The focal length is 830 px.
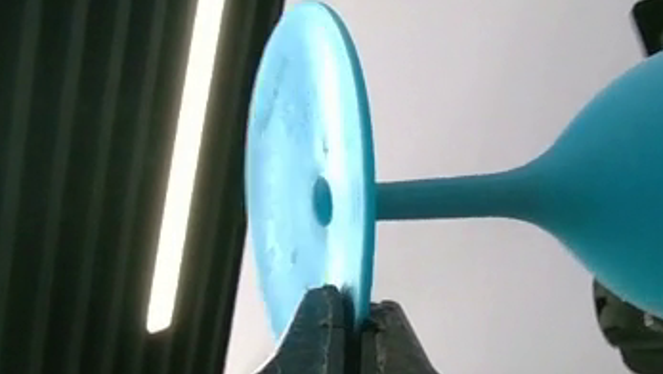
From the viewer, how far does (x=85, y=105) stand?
2.121m

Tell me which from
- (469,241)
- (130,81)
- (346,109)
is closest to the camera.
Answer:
(346,109)

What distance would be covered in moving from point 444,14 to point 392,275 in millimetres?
277

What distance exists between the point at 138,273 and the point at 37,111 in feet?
1.945

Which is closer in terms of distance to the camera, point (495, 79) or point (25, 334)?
point (495, 79)

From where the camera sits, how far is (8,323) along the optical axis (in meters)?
2.049

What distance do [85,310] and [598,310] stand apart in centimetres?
201.5

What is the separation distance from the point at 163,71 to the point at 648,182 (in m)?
2.275

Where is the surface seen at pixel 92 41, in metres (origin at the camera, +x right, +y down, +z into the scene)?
(-0.596, -0.365, 2.117)

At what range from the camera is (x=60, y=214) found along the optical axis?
211.2 centimetres

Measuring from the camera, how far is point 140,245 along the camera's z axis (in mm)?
2372

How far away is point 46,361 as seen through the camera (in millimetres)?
2175

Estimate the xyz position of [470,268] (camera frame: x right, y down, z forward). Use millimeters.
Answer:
(143, 83, 837)

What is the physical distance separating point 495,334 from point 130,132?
5.324 feet

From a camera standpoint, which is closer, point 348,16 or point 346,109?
point 346,109

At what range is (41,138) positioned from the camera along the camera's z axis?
202.8 centimetres

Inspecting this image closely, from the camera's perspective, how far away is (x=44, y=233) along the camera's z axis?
2067 millimetres

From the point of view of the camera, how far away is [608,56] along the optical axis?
2.473 feet

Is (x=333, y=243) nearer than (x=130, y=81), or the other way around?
(x=333, y=243)

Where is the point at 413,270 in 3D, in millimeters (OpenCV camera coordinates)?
(87, 88, 867)

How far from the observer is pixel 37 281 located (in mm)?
2074

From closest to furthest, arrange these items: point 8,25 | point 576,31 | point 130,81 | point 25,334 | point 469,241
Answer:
point 576,31 → point 469,241 → point 8,25 → point 25,334 → point 130,81

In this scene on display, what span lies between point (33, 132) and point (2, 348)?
0.533m
